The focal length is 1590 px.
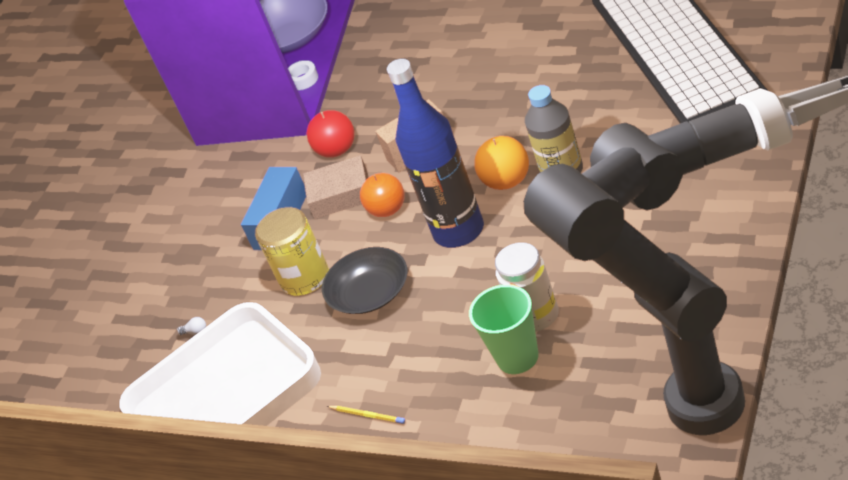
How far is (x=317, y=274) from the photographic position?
2.23m

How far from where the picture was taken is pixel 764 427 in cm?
303.8

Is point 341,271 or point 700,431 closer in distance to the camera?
point 700,431

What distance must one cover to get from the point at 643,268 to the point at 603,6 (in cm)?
90.6

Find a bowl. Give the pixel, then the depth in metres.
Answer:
(364,280), 2.223 metres

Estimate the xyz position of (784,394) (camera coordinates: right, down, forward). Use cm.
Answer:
(69.7, 29.9, 307.9)

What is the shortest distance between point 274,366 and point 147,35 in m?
0.58

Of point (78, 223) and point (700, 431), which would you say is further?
point (78, 223)

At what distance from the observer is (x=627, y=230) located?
5.406ft

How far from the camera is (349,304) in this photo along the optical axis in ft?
7.21

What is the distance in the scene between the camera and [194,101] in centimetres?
248.0

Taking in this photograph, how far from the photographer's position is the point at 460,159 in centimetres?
215.3

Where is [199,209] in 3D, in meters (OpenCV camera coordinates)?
(-0.344, -0.047, 2.438)

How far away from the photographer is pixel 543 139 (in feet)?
7.22

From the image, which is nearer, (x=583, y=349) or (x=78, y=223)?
(x=583, y=349)

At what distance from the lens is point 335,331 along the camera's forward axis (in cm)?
217.5

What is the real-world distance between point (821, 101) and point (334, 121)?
0.88 metres

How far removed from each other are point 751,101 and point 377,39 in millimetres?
996
